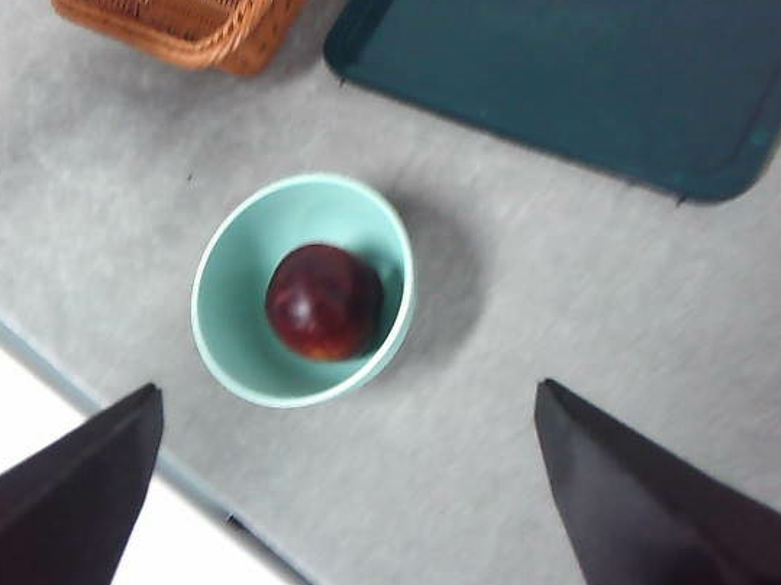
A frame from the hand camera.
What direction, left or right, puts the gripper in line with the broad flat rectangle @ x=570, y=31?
Right
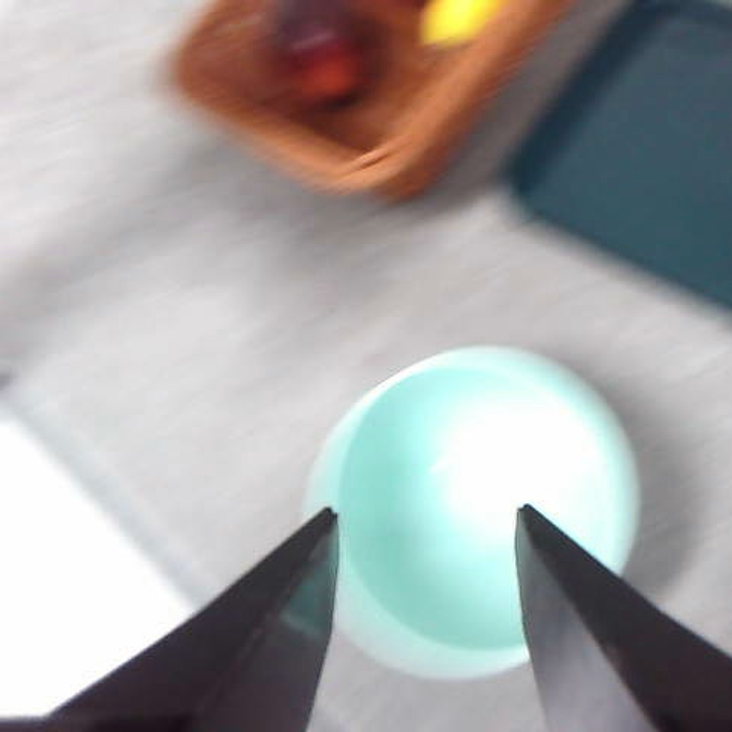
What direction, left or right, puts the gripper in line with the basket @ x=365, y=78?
Left
